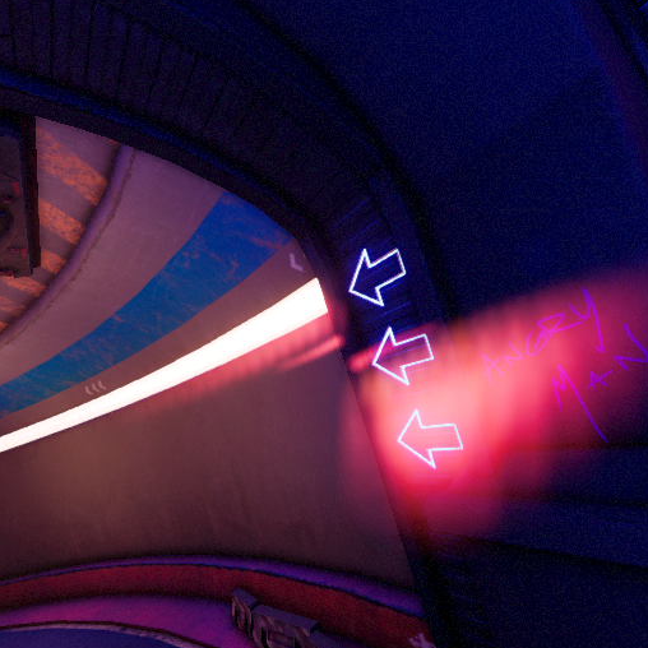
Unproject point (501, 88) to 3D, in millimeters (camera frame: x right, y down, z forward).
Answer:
(2011, -2620, 4659)

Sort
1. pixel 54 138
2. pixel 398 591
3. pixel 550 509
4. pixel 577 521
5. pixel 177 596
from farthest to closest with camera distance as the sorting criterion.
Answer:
pixel 177 596
pixel 398 591
pixel 54 138
pixel 550 509
pixel 577 521

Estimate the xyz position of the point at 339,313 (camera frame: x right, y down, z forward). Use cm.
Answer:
(32, -17, 753)

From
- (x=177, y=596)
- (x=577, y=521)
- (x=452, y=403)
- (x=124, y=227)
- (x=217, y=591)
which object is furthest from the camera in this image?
(x=177, y=596)

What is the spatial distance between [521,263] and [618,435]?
227cm

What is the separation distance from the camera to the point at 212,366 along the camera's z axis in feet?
46.2

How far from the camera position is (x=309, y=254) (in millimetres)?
7784

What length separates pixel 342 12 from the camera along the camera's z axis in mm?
5029

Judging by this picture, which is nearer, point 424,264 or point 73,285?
point 424,264

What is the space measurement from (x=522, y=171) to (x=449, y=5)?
1.90 metres

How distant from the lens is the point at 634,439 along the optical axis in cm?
423

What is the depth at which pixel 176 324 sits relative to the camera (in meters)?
13.1

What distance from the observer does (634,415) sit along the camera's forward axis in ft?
13.8

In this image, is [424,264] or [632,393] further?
[424,264]

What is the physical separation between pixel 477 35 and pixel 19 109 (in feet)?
19.3

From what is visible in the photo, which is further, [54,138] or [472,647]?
[54,138]

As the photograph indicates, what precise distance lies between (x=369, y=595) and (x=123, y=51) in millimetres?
10692

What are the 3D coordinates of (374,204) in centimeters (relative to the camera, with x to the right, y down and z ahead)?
(82, -187, 659)

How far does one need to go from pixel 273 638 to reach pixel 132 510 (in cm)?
1044

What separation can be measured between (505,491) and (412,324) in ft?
9.04

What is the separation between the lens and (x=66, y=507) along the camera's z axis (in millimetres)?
19817

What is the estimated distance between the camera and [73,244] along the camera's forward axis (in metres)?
10.9

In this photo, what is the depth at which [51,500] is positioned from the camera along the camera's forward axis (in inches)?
797
